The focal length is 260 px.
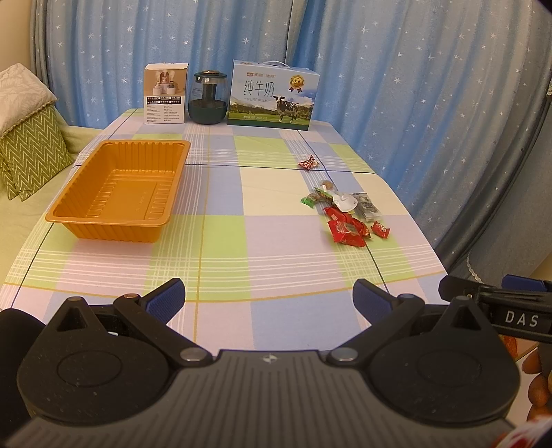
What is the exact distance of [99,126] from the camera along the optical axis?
115.2 cm

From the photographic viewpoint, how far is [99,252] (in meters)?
0.338

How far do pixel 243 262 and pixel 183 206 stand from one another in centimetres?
16.3

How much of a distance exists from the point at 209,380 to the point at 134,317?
0.133 feet

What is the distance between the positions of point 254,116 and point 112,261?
621mm

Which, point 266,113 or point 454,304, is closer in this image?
point 454,304

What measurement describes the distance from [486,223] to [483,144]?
0.484 meters

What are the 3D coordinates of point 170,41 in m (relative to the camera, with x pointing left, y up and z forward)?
(0.425, 0.753, 0.851)

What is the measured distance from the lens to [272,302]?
1.105 ft

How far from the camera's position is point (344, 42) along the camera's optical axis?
79.1 cm

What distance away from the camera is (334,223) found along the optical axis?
1.456ft

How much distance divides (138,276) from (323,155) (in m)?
0.570

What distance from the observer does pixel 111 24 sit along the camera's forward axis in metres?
0.791

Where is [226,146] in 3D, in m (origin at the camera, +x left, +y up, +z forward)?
(0.115, 0.188, 0.657)

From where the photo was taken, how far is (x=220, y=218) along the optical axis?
1.473 ft

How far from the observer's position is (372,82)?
86.5cm

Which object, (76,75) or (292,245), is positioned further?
(76,75)

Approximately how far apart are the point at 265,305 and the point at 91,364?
29.9 cm

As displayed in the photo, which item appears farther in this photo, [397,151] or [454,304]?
[397,151]

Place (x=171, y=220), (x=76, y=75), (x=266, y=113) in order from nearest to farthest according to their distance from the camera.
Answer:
(x=171, y=220) < (x=266, y=113) < (x=76, y=75)

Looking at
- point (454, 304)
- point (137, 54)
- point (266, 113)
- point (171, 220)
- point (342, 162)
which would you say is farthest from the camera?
point (137, 54)

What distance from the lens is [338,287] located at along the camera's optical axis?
372 mm

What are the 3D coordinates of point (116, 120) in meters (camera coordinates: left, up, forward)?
(0.521, 0.333, 0.720)
